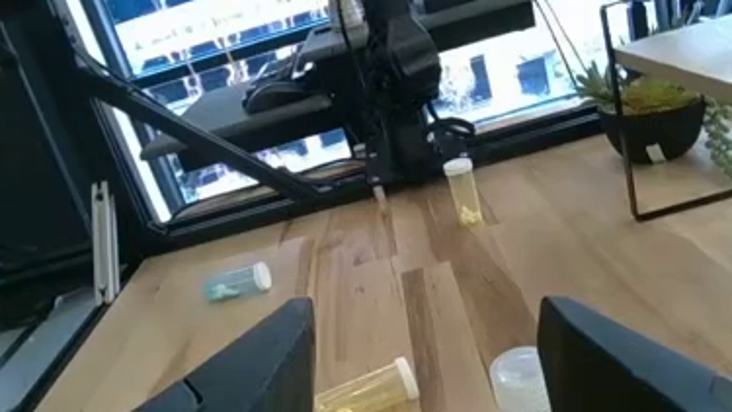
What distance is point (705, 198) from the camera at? 516 millimetres
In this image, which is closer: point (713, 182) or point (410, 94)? point (713, 182)
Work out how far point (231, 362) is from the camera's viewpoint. 79 millimetres
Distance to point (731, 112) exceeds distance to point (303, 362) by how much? 561 millimetres
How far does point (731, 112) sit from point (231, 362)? 706 millimetres
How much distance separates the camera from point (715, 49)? 392 millimetres
